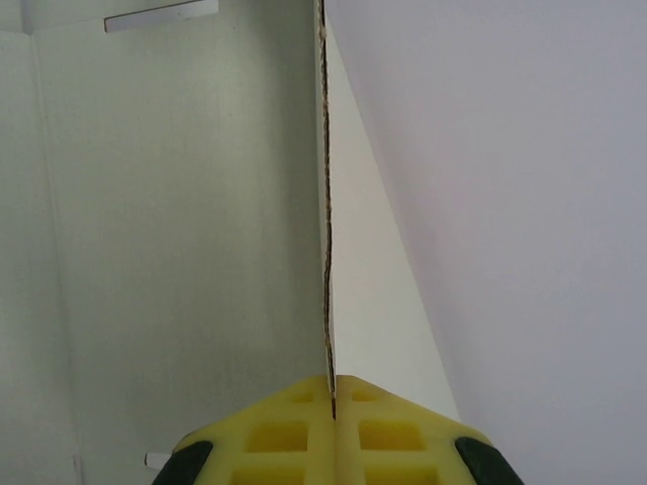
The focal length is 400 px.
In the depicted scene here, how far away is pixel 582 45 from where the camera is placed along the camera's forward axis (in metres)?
0.382

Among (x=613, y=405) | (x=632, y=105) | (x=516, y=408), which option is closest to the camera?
(x=632, y=105)

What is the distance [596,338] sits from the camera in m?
0.459

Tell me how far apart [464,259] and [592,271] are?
140 millimetres

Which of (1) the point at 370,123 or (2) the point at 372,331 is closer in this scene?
(2) the point at 372,331

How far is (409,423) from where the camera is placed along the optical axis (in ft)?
0.232

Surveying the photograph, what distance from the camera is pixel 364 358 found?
37.7 centimetres

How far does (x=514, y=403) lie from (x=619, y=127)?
36.5cm

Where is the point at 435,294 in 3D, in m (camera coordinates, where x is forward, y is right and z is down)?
(0.540, 0.150, 0.071)

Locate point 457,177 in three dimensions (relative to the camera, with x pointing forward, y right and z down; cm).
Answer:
(47.9, 16.0, -7.9)

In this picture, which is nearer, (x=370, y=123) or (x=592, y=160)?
(x=592, y=160)

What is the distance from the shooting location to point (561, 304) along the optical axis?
467 millimetres

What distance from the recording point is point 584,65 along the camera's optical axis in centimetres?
38.6

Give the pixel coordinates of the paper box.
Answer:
(182, 202)

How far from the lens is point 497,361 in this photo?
0.527 m

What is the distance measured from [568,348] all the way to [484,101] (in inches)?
12.30

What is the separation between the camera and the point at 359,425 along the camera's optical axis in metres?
0.070

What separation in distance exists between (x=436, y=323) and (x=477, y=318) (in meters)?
0.056
